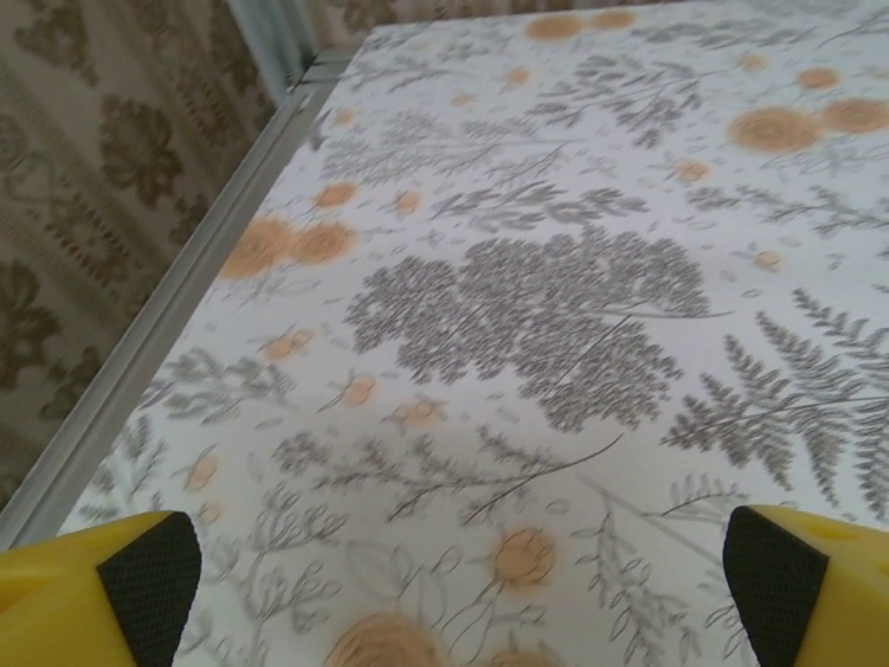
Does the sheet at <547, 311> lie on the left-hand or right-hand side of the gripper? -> right
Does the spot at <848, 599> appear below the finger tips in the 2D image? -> yes
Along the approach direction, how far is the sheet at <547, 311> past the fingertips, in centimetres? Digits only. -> 14.5
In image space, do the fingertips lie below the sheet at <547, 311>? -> yes
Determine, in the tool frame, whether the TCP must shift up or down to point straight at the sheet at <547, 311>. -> down
